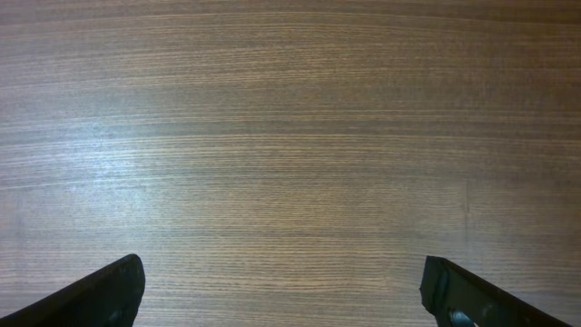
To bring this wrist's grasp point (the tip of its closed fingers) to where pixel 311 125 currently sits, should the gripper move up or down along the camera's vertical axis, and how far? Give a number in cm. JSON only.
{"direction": "up", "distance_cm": 7.2}

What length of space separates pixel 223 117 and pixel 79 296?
9.75 inches

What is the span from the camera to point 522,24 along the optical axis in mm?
298

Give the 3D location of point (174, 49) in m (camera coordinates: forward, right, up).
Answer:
(0.313, -0.120, 0.121)

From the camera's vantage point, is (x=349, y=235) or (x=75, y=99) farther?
(x=75, y=99)

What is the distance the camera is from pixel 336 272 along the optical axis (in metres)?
0.277

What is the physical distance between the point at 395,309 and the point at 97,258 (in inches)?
11.48

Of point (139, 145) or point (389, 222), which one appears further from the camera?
point (139, 145)

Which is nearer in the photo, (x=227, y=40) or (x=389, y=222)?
(x=389, y=222)

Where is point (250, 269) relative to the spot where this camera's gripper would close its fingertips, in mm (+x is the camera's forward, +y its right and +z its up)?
(186, -36, -67)

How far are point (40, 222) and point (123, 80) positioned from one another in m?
0.169

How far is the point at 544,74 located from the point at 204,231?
1.216 feet

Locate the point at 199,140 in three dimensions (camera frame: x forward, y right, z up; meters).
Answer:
(0.299, -0.090, 0.023)

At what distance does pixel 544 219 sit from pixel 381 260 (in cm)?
15.7

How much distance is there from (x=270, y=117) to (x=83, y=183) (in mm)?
204

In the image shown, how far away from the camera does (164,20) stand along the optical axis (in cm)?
31.7

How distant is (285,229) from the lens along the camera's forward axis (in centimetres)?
28.4

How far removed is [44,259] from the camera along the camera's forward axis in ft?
0.958

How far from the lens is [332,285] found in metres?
0.276

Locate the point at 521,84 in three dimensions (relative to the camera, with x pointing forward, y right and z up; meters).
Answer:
(0.291, 0.234, 0.079)

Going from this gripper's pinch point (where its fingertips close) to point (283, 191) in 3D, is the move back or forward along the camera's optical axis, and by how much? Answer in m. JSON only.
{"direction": "forward", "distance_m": 0.194}

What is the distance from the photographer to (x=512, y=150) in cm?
28.3

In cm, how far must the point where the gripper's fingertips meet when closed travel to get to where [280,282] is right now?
20.0

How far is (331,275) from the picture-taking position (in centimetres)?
27.7

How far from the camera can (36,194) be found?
301mm
